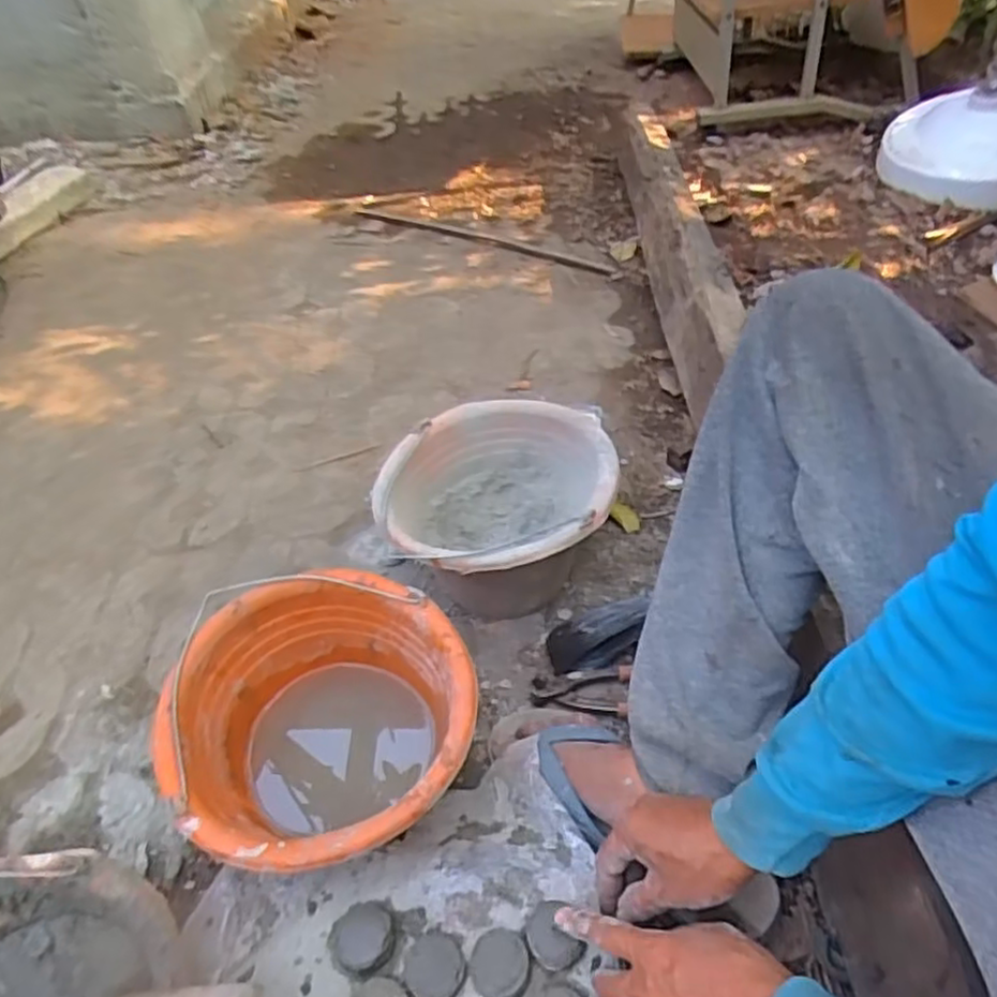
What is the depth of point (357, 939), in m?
0.526
